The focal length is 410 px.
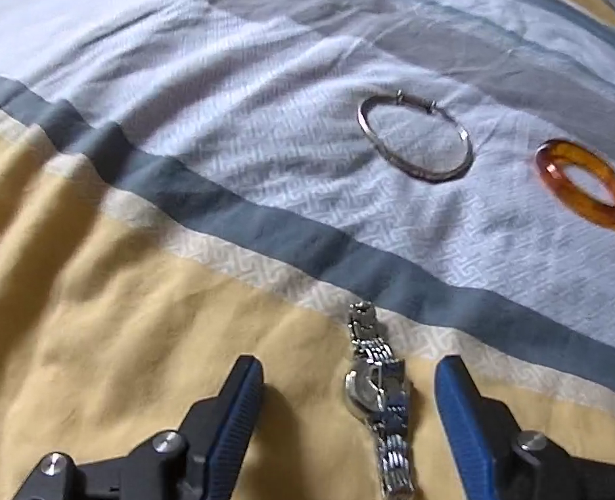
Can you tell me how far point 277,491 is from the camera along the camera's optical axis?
10.4 cm

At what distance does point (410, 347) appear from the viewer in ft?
0.45

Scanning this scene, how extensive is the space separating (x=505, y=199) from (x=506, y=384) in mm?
105

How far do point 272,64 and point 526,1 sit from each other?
71.7 cm

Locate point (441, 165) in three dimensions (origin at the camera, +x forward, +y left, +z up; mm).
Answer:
(202, -71, 45)

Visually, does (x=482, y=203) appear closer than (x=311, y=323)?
No

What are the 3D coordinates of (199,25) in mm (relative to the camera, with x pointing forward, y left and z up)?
(272, 88, 174)

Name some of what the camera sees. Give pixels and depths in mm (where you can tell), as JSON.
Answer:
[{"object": "silver bangle", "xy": [414, 138]}, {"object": "bed", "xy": [26, 275], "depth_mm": 135}, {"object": "watch", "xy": [380, 407], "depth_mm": 122}, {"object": "amber bangle", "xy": [585, 184]}]

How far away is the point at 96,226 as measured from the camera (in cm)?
15.5

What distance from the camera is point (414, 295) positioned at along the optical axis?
0.495 feet

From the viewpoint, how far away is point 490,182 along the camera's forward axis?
0.657ft

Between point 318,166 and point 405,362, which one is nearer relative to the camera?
point 405,362

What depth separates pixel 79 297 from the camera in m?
0.14

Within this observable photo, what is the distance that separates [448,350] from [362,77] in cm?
18.5

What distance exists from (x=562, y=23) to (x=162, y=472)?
0.84 m

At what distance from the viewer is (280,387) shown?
125 mm

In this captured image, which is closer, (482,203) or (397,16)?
(482,203)

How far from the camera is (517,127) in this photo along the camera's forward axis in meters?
0.24
